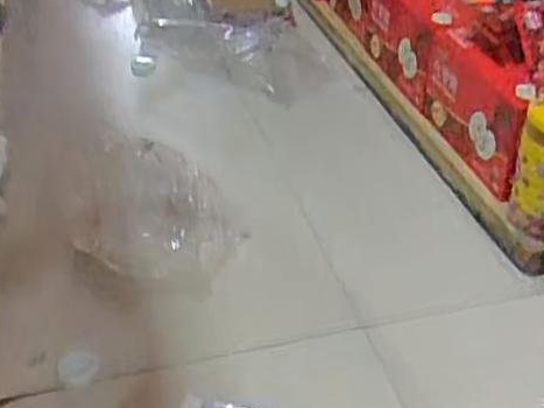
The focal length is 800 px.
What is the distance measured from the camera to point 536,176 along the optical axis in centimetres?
128.0

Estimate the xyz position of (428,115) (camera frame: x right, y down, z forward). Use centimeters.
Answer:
(32.4, -18.3, 163.9)

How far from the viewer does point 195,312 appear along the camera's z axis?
4.847 ft

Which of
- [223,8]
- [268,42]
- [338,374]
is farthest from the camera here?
[223,8]

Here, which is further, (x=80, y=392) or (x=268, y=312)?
(x=268, y=312)

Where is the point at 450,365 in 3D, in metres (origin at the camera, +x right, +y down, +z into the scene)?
(0.312, 0.282, 1.381)

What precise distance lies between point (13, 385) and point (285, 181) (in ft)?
3.29

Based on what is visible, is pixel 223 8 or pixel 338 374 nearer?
pixel 338 374

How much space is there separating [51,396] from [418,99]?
93.8 cm

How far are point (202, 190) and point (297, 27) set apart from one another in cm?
56.4

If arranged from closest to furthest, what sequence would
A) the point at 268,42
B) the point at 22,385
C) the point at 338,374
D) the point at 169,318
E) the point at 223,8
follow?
the point at 22,385, the point at 338,374, the point at 169,318, the point at 268,42, the point at 223,8

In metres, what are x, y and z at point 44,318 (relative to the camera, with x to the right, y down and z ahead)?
(-0.367, 0.185, 1.301)

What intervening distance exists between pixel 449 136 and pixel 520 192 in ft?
0.95

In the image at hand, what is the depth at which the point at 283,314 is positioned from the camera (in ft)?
5.28

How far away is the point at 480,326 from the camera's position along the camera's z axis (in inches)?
53.72

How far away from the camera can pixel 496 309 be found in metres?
1.37

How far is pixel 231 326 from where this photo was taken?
154.3 centimetres

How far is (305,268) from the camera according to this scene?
5.538 ft

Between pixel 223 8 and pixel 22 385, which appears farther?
pixel 223 8

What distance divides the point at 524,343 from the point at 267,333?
0.50m

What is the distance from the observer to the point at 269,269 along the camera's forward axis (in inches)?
65.07

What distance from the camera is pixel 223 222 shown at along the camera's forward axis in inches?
61.12

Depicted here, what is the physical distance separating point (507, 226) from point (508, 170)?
6.06 inches
